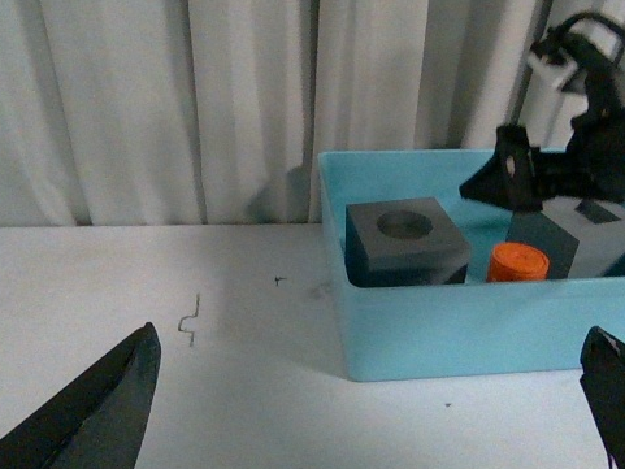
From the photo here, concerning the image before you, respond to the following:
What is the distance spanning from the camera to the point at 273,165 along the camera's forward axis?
22.63 inches

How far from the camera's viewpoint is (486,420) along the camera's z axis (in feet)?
1.30

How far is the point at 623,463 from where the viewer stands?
8.9 cm

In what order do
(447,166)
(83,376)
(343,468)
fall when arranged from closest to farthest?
1. (83,376)
2. (343,468)
3. (447,166)

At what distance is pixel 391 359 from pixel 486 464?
3.84 inches

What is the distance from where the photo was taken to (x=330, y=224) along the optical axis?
438 millimetres

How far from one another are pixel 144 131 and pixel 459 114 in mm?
345

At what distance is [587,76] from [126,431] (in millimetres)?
346

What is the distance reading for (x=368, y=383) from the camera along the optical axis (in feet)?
1.39

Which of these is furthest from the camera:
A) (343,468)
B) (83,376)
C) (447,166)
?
(447,166)

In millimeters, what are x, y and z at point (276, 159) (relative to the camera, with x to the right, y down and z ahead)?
(-40, -83, 571)

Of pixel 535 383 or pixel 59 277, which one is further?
pixel 59 277

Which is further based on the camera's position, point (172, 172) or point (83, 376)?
point (172, 172)

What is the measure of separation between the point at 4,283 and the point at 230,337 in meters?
0.25

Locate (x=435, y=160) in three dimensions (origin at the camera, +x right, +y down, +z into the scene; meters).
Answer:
(0.133, -0.080, 0.556)

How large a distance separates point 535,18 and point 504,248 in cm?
24.9

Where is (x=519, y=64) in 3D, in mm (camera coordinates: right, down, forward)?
(219, -181, 544)

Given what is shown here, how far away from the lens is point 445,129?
58.9 centimetres

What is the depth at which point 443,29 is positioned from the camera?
20.68 inches

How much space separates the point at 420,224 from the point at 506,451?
20.0cm

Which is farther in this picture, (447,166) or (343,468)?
(447,166)

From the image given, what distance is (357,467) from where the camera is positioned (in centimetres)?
36.1

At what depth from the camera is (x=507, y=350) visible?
413 mm
